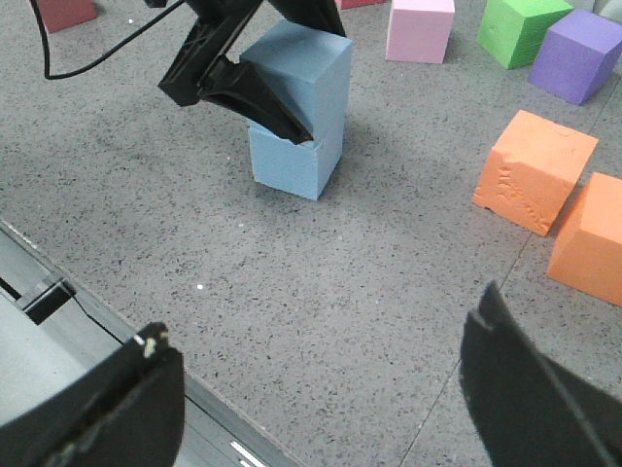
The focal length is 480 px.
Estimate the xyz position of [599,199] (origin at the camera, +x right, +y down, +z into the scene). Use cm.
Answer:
(19.7, -1.5, 32.7)

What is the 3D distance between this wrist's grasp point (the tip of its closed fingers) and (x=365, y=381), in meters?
0.21

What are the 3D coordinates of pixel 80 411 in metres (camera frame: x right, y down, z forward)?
(-0.036, 0.030, 0.077)

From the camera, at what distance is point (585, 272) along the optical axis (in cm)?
33.7

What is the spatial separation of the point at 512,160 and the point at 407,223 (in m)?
0.09

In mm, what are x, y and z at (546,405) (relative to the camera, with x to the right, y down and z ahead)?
(38, 29, 77)

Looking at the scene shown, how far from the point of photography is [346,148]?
1.465 ft

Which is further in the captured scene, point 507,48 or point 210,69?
point 507,48

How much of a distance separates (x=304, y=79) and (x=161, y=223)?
6.60 inches

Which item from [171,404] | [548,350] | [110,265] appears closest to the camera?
[171,404]

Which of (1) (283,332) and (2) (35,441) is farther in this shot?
(1) (283,332)

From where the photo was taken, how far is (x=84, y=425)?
0.07 metres

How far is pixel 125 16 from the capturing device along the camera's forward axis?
59.4cm

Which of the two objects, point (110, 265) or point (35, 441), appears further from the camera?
point (110, 265)

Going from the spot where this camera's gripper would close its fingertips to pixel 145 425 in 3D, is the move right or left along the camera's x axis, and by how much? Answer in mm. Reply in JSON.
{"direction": "left", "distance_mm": 35}

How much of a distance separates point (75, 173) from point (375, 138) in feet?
0.90

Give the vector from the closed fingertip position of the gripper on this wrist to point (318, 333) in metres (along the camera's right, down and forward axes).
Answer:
(0.004, 0.044, 0.213)

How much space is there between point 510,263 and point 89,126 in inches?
15.62

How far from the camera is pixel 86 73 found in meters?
0.52

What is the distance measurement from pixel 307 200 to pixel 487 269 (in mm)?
152

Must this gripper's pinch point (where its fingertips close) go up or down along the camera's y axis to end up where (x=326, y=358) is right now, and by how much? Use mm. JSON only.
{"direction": "down", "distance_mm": 58}

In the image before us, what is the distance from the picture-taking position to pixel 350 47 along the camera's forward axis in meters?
0.35

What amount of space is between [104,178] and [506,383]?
0.40 m

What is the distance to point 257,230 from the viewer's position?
15.17 inches

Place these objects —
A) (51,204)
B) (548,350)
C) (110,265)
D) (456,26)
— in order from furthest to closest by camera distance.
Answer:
(456,26), (51,204), (110,265), (548,350)

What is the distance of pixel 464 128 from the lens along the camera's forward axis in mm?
464

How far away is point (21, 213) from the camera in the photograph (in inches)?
15.55
